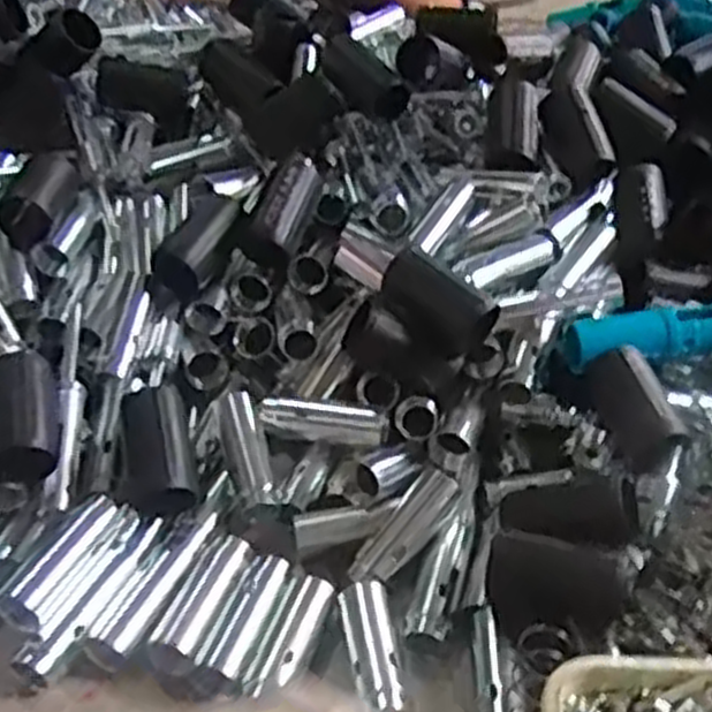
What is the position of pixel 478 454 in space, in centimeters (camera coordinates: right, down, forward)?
(6.8, 5.5, 50.1)

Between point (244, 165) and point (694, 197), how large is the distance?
304 mm

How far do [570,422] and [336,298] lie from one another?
0.528ft

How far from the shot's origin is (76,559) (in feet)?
1.458

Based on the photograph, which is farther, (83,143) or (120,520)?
(83,143)

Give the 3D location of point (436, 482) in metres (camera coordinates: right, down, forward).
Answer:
(0.041, 0.064, 0.463)

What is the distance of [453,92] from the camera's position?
2.163ft

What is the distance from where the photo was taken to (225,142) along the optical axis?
664mm

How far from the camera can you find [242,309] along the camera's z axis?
569mm

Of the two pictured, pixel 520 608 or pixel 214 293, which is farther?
pixel 214 293

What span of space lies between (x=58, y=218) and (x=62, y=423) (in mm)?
153

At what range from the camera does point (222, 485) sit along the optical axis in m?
0.498

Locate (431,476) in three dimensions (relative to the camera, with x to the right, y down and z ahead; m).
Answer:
(0.039, 0.062, 0.465)

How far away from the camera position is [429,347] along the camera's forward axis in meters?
0.523

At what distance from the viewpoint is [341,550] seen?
0.474 metres

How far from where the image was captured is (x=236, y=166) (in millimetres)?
648

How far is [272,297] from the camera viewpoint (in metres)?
0.569

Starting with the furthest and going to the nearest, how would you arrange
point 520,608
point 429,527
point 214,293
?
point 214,293 → point 429,527 → point 520,608

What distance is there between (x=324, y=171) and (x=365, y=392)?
7.55 inches

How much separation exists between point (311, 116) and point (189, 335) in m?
0.179

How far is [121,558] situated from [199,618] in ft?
0.184

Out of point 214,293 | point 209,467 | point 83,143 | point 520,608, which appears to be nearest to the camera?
point 520,608

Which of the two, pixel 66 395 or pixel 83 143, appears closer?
pixel 66 395
